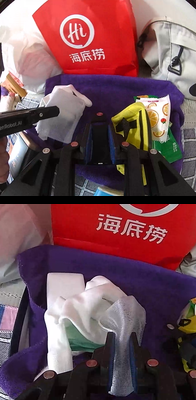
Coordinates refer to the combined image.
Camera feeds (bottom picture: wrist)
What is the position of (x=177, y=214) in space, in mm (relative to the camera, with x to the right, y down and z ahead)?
(96, -113, 128)

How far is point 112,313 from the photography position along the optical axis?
12.0 cm

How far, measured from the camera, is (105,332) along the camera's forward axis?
0.132 metres

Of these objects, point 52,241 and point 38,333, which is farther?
point 52,241

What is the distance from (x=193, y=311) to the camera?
0.180 metres

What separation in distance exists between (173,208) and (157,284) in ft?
0.440

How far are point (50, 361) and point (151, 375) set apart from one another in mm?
84

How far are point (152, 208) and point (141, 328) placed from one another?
0.464 feet

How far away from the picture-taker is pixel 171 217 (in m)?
0.135

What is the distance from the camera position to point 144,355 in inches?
3.31

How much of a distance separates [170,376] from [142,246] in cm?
17.9

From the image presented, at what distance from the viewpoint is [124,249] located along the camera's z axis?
19.5 cm

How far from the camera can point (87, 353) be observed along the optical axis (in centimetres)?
16.1

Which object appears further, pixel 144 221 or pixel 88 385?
pixel 144 221

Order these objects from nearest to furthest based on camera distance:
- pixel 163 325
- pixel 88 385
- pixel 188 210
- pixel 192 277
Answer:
pixel 88 385 → pixel 188 210 → pixel 163 325 → pixel 192 277

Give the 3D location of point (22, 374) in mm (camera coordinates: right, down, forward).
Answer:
(-84, 76, 116)

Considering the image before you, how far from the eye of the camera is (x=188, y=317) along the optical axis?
17.5 cm
